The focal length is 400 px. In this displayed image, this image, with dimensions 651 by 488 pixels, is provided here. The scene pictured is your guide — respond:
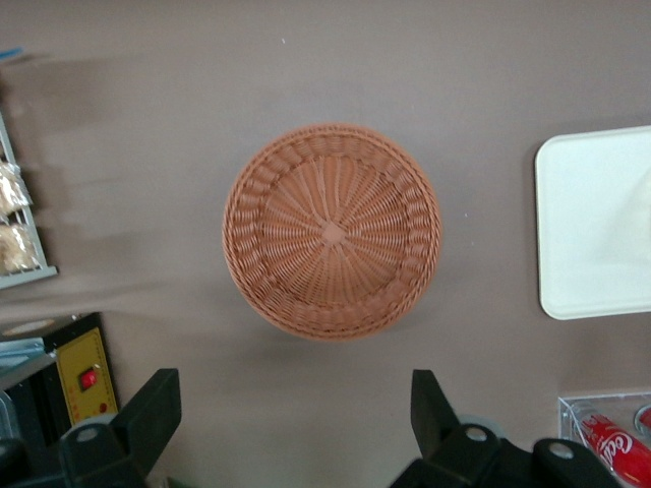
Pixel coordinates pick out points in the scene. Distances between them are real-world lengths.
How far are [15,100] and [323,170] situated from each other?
0.462 m

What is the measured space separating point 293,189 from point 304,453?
42.2 centimetres

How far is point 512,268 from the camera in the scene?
1.915 feet

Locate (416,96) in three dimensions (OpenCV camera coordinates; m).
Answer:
(0.124, -0.216, 0.555)

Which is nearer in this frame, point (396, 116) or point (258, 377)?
point (396, 116)

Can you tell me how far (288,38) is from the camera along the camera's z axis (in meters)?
0.550

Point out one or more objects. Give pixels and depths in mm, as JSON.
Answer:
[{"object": "basket", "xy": [333, 232], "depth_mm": 569}, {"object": "tray", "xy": [595, 234], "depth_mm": 571}]

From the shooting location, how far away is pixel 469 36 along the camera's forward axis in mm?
542

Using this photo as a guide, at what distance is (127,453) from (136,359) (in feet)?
1.907

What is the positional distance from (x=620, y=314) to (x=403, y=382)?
34.1cm

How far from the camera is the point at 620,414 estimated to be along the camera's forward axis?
0.604 m

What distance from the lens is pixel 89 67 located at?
1.850ft

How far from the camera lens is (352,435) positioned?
0.628m

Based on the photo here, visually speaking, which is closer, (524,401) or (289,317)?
(289,317)

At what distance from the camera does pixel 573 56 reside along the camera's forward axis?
1.775ft

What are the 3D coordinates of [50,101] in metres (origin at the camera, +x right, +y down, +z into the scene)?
(-0.405, -0.216, 0.572)

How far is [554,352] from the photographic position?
0.599m
